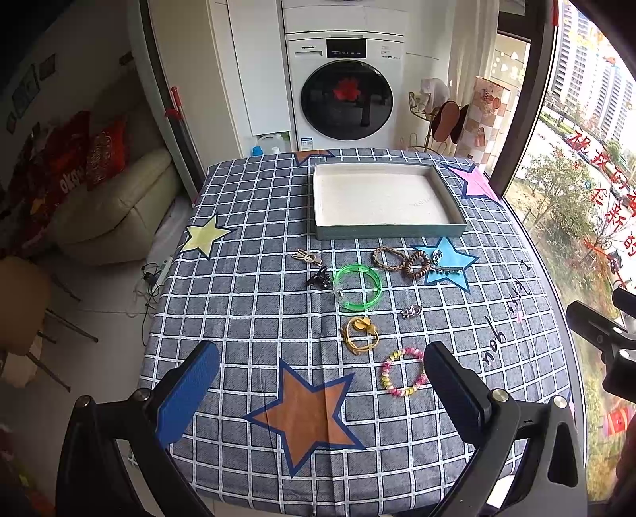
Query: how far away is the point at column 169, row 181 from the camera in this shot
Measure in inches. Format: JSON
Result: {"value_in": 42.0}
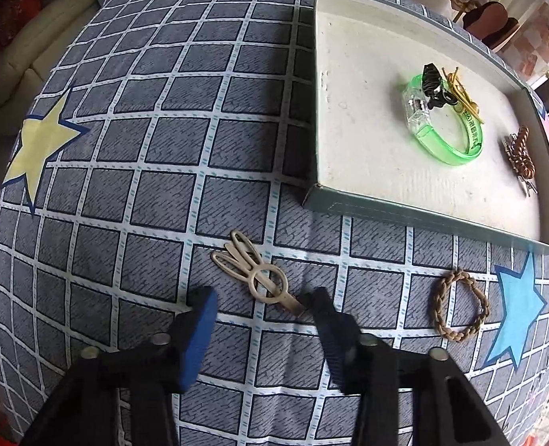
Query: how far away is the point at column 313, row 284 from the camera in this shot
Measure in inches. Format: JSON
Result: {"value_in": 5.1}
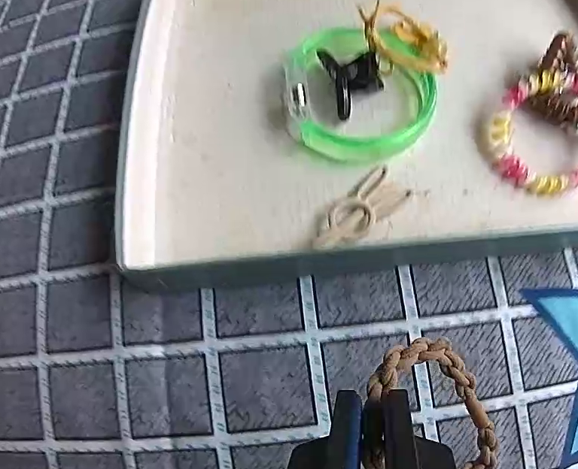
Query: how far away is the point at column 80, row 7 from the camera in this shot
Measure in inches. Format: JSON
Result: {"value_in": 10.9}
